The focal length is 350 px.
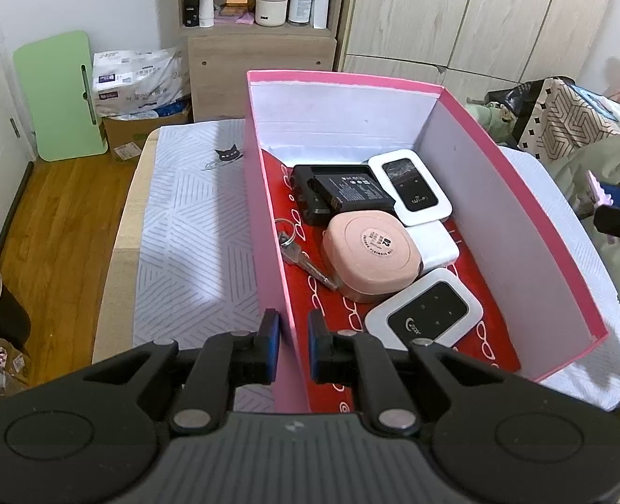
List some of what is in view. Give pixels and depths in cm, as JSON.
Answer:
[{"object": "toiletry shelf", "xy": [261, 44], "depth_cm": 88.8}, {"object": "wooden wardrobe", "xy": [449, 7], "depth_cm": 82.3}]

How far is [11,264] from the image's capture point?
0.96 metres

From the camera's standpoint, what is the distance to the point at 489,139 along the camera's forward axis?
276 millimetres

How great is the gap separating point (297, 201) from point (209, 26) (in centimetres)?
87.0

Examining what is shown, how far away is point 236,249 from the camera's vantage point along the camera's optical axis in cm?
28.8

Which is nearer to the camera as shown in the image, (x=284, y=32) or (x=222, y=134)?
(x=222, y=134)

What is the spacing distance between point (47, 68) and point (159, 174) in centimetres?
126.0

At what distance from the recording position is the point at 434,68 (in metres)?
1.01

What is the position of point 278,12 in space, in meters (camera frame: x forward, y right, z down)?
(0.861, -0.085, -0.707)

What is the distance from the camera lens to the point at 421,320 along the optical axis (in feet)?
0.83

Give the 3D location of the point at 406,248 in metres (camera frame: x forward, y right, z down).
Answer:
(0.279, 0.079, -0.002)

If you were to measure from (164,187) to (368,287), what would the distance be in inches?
8.44

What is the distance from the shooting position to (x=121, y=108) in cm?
105.3

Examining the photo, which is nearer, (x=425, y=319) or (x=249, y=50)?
(x=425, y=319)

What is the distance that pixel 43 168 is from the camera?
1249 millimetres

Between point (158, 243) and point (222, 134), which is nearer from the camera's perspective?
point (158, 243)

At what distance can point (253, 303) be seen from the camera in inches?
10.24

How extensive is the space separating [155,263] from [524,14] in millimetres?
1341
